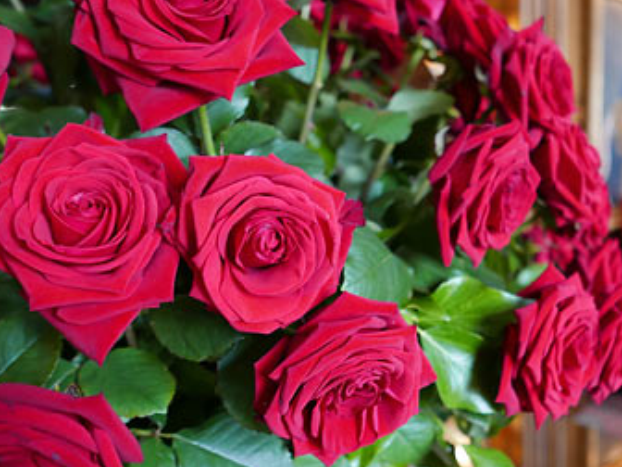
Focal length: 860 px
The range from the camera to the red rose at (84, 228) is 42 centimetres.
